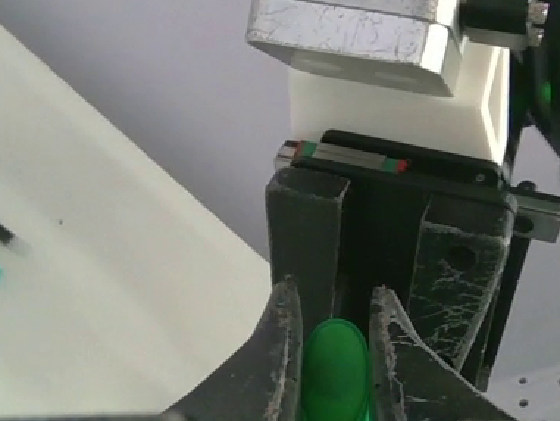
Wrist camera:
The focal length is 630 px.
Prompt: Which of pixel <409, 414> and pixel <125, 283> is the camera farther from?
Response: Pixel <125, 283>, it's more distant.

Prompt: Give me the range from the camera to pixel <371, 220>. A rough figure will do.
Response: 16 centimeters from the camera.

Prompt: Identify the one closer to the camera: pixel <103, 217> or pixel <47, 56>.
Response: The closer one is pixel <103, 217>.

Prompt: How much more distant than pixel <441, 11> is pixel <322, 299>? A rough figure will do.
Response: Pixel <322, 299> sits 5 centimeters further back.

